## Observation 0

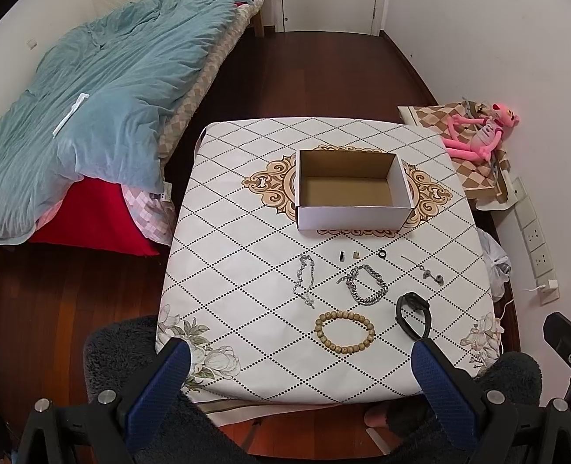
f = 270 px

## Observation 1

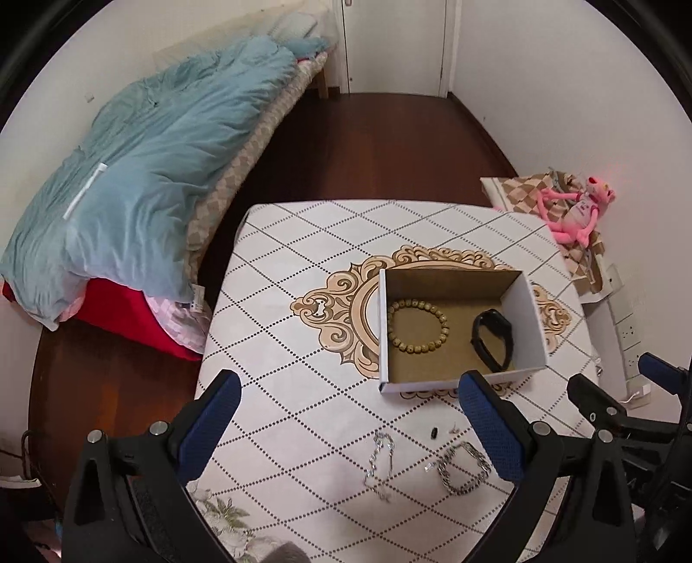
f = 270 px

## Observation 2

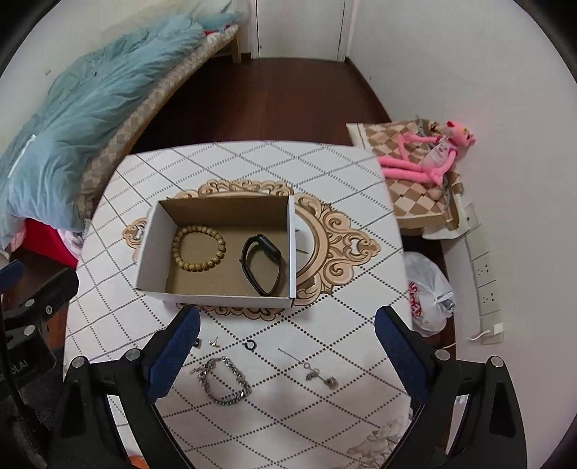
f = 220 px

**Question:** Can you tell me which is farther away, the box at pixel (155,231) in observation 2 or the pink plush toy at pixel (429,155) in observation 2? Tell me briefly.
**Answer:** The farther one is the pink plush toy.

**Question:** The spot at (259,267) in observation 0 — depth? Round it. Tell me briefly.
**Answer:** It's about 0.41 metres away.

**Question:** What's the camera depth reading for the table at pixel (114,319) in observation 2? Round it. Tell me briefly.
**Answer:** Estimated at 0.25 metres.

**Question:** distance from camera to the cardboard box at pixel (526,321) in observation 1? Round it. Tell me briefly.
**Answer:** Somewhere near 0.26 metres.

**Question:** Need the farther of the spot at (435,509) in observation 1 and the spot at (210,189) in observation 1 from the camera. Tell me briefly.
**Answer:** The spot at (210,189) in observation 1 lies farther out.

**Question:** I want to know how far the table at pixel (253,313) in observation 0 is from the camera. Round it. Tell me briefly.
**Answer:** Its depth is about 0.37 metres.

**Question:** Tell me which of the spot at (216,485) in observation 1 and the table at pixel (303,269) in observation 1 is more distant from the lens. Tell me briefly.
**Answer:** I think the table at pixel (303,269) in observation 1.

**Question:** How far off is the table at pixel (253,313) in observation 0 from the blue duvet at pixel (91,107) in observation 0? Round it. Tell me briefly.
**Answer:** It comes to 0.58 metres.

